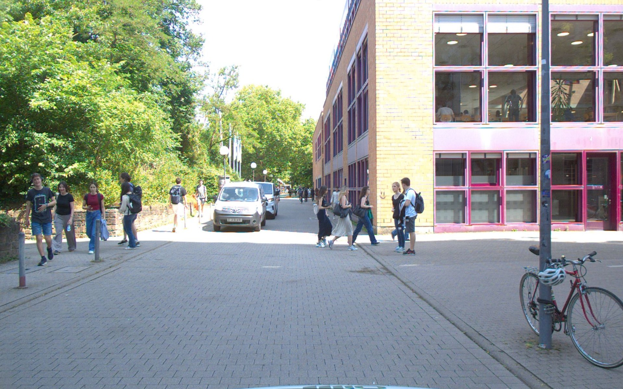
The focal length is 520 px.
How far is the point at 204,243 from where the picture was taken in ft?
48.4

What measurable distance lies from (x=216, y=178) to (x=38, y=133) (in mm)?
33987

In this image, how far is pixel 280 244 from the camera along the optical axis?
589 inches

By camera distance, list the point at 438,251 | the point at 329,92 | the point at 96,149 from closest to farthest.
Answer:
the point at 438,251 → the point at 96,149 → the point at 329,92

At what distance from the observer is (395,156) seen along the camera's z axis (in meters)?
18.2

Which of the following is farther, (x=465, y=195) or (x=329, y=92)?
(x=329, y=92)

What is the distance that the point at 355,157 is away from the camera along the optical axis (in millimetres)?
25059

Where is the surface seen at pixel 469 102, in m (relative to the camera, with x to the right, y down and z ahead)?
(10.99, -6.09, 37.62)

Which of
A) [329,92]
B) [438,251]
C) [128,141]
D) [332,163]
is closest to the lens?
[438,251]

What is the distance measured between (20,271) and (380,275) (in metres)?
6.48

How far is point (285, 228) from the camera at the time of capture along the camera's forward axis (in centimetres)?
2116

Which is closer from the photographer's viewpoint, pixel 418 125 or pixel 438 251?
pixel 438 251

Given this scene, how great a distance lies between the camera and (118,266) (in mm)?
10283

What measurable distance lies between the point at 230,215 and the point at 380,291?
1160 cm

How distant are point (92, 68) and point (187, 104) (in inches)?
901

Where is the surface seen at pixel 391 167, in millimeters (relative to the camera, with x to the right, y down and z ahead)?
(2601, -797, 18240)

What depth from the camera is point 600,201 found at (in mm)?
20764

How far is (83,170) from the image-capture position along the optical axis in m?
16.4

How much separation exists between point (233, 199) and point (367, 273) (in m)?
12.3

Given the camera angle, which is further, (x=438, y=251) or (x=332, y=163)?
(x=332, y=163)

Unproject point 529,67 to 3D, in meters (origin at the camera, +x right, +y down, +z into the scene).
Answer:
(7.47, -4.15, 18.42)

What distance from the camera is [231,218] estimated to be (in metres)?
18.9

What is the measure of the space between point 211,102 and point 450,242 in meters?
37.6
